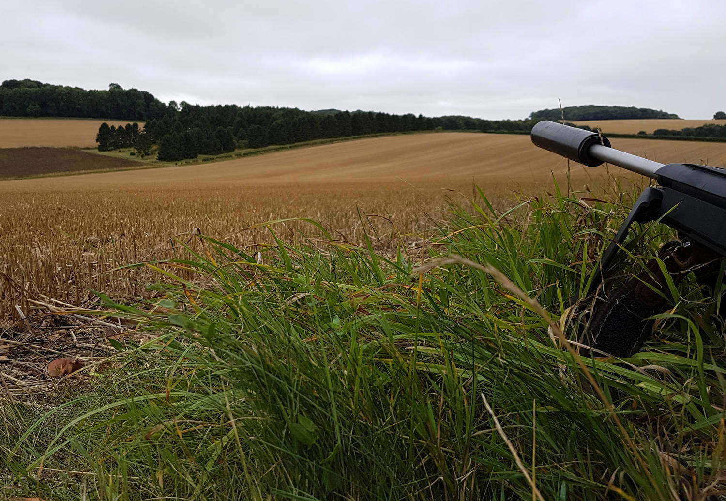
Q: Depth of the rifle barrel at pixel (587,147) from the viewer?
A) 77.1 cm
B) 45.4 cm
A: A)
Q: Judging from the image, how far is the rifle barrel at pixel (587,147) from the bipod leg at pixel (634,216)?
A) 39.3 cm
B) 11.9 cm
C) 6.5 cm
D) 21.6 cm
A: B)
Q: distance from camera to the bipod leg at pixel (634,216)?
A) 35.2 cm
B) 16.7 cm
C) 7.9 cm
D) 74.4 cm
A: D)
